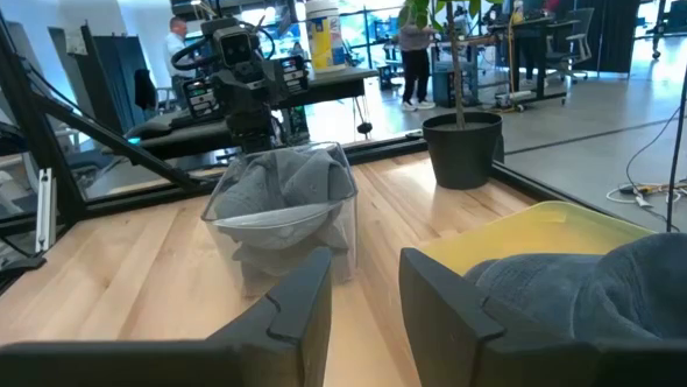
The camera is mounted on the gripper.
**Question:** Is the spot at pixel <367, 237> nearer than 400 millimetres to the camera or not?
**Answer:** No

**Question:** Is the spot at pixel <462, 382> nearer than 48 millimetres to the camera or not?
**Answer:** No

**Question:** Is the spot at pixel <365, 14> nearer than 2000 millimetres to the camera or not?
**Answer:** No

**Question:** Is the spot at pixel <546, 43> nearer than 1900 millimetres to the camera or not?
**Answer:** No

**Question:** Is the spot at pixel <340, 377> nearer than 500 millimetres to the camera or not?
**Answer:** Yes

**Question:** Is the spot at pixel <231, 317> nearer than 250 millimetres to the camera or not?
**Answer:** No

